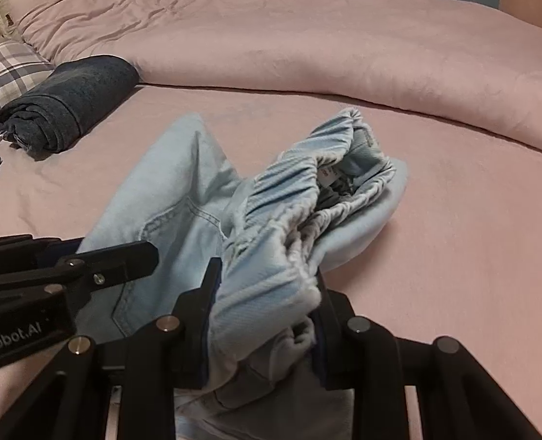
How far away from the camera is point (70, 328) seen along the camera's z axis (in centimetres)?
9.3

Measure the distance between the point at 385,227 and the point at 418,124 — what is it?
18.1 centimetres

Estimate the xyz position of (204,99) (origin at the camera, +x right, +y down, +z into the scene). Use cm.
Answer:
(-10.0, -17.9, 41.7)

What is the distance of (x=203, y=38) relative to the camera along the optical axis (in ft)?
1.383

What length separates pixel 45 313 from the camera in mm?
83

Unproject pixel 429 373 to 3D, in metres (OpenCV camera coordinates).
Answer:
(0.044, 0.044, 0.069)

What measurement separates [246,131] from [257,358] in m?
0.296

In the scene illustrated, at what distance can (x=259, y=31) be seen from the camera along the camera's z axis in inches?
15.96

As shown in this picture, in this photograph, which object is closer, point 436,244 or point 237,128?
point 436,244

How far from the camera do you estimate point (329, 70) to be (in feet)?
1.172

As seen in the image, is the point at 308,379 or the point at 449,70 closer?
the point at 308,379

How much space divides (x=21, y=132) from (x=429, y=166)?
0.534 m

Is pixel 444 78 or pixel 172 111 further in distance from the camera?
pixel 172 111

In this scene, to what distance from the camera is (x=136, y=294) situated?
0.156 meters

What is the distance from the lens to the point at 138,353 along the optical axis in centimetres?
6.9

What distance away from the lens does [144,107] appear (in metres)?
0.423

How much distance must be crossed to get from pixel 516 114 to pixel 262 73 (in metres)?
0.354

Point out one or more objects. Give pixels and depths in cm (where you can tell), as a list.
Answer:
- pants (166, 190): 17.1 cm
- pink duvet (313, 44): 35.9 cm
- rolled dark blue garment (69, 99): 34.4 cm
- gathered waistband (293, 210)
